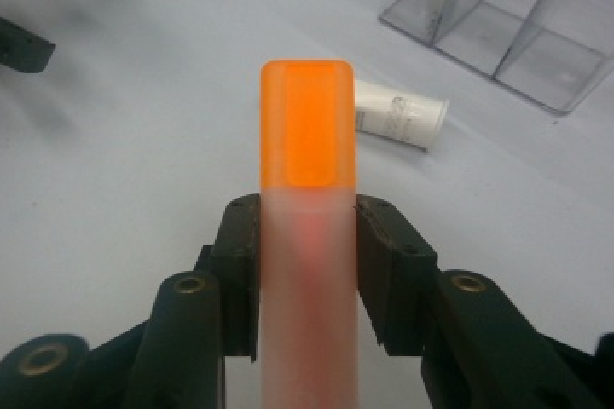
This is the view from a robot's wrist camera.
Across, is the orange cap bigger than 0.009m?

yes

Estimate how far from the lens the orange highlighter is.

0.083m

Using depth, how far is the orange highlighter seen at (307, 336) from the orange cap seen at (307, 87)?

0.057m

